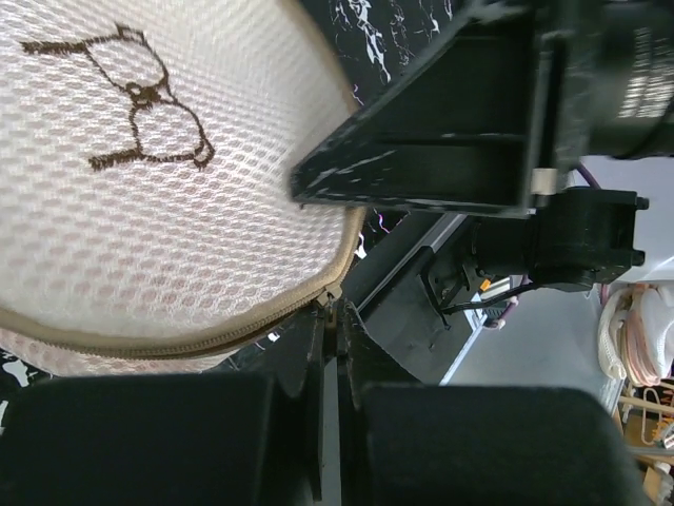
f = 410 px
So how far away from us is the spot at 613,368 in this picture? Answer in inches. roughly 28.0 in
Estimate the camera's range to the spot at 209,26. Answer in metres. roughly 0.160 m
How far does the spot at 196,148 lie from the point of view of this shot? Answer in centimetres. roughly 13.6 cm
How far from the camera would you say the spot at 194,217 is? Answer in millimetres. roughly 126 mm
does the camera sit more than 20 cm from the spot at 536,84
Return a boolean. false
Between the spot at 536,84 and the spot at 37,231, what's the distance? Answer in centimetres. roughly 14.4 cm
